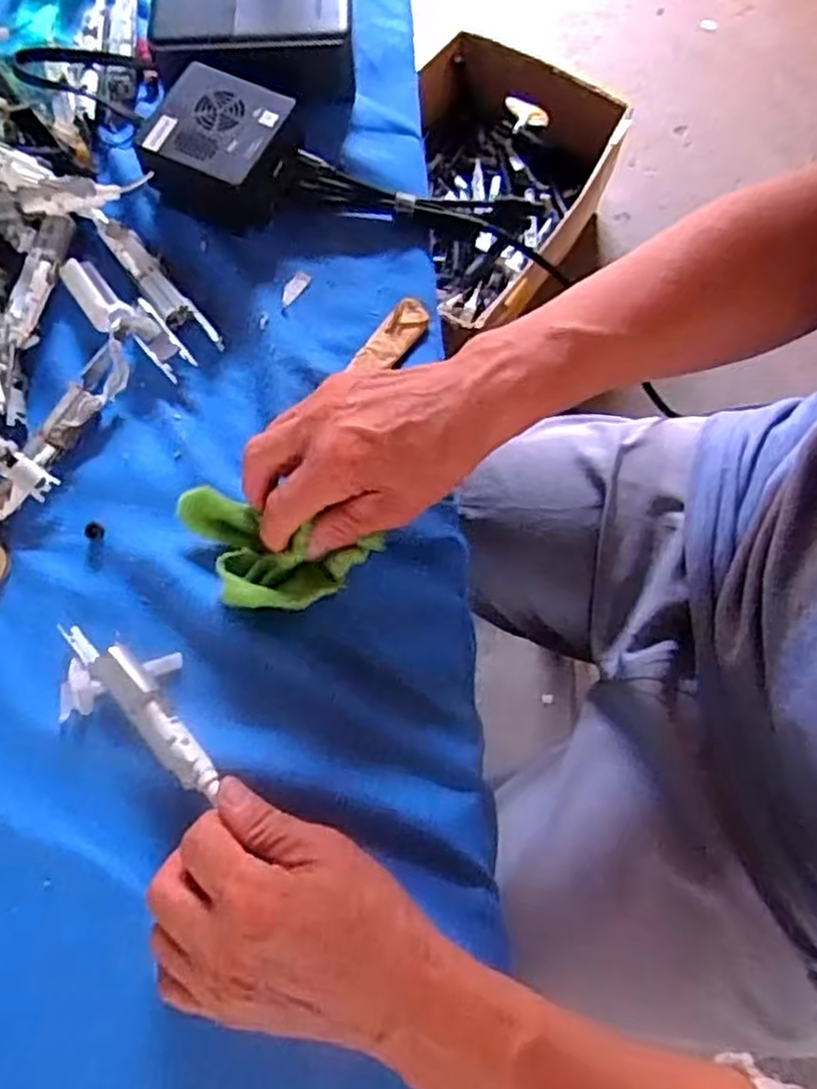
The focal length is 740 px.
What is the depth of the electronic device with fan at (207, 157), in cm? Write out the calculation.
Opposite edges: (136, 135), (279, 192)
Physical size ≈ 9.6 cm
Size in pixels = sqrt((279 - 136)^2 + (192 - 135)^2) = 154 px
Depth = focal length * physical size / size in pixels = 740 * 9.6 / 154 = 46.1 cm
